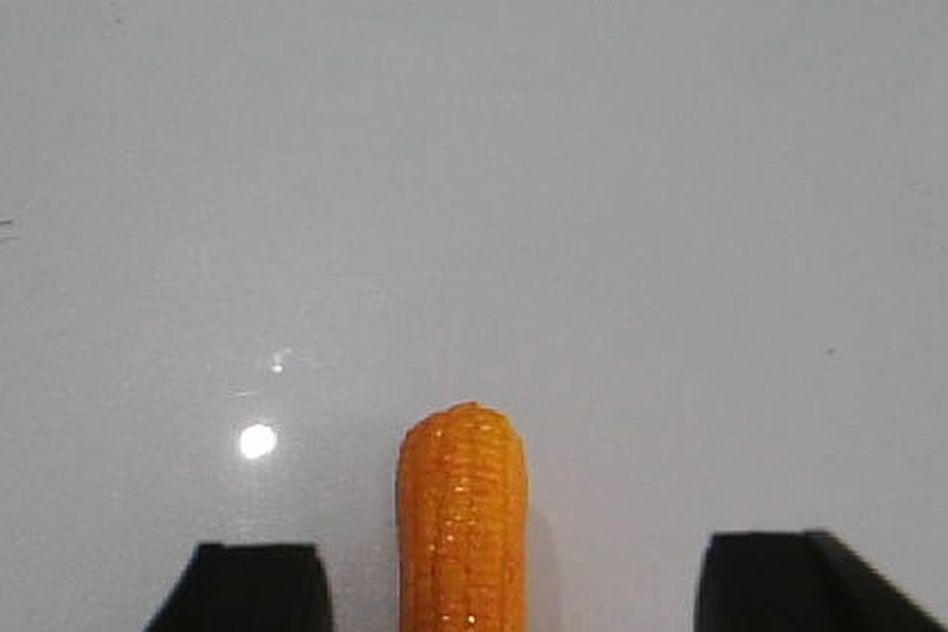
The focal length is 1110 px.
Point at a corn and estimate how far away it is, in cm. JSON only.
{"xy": [461, 459], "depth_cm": 35.6}
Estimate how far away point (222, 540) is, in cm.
38.7
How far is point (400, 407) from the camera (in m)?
0.421
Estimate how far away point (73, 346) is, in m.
0.439
